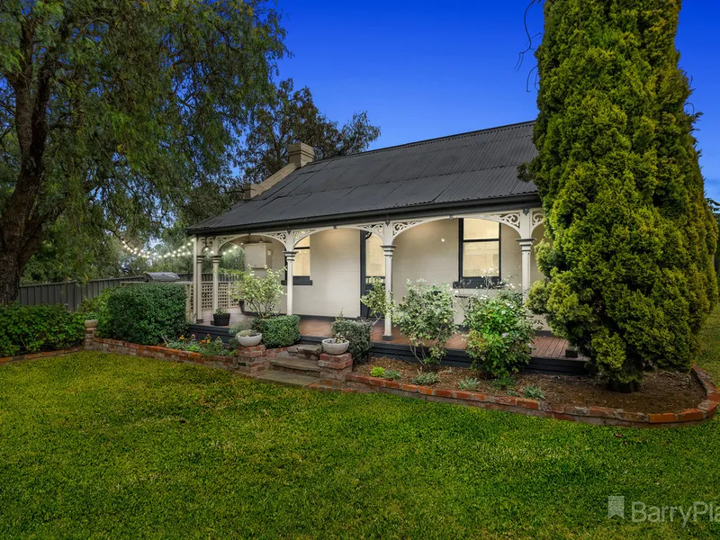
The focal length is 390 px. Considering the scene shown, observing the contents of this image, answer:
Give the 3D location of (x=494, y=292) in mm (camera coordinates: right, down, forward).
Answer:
(2773, 473, 7957)

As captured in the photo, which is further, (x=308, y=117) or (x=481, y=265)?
(x=308, y=117)

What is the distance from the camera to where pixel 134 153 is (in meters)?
7.58

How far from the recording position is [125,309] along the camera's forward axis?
808cm

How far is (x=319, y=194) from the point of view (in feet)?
33.3

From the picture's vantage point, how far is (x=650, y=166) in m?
4.44

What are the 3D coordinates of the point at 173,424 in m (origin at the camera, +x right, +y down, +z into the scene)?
(-2.08, 1.72, 4.30)

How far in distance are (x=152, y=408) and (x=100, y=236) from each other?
250 inches

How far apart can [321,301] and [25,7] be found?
801 centimetres

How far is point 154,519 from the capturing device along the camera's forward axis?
2.66 m

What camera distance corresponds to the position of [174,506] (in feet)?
9.20

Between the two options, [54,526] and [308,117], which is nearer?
[54,526]

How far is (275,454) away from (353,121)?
73.1 feet

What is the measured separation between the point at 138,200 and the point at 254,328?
4856 millimetres

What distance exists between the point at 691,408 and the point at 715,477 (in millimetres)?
1346

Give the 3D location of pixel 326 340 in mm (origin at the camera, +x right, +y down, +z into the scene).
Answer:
(-517, 1082, 5910)

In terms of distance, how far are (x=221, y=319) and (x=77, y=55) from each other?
18.9 ft

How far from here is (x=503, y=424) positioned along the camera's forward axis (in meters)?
4.16

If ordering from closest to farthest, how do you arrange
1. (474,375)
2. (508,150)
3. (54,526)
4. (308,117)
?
1. (54,526)
2. (474,375)
3. (508,150)
4. (308,117)

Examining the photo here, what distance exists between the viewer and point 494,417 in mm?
4348

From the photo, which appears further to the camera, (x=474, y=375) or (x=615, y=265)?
(x=474, y=375)

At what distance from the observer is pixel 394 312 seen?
19.9 ft

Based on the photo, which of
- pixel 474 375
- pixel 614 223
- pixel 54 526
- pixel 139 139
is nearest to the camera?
pixel 54 526
